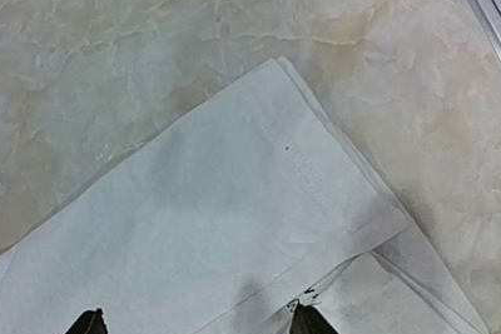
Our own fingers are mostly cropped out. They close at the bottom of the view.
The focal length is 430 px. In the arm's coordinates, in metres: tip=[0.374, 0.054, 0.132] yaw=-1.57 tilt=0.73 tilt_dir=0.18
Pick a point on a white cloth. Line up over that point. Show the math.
White cloth: at (248, 207)
Where the gripper would land: (234, 277)
Error right in the picture ≈ 0.008 m
Error up in the picture ≈ 0.037 m
Picture right, in the arm's axes = (cos(yaw), sin(yaw)) = (cos(-1.57), sin(-1.57)) = (0.001, -1.000)
Picture up, in the arm's axes = (-sin(yaw), cos(yaw)) = (1.000, 0.001)
Move = error right × picture right + error up × picture up = 0.008 × (0.001, -1.000) + 0.037 × (1.000, 0.001) = (0.037, -0.008) m
Target = tip + move = (0.374, 0.054) + (0.037, -0.008) = (0.411, 0.046) m
Distance to move = √(0.037² + (-0.008)²) = 0.038 m
Already lined up (within 0.02 m)? 0.038 ≥ 0.02, so no
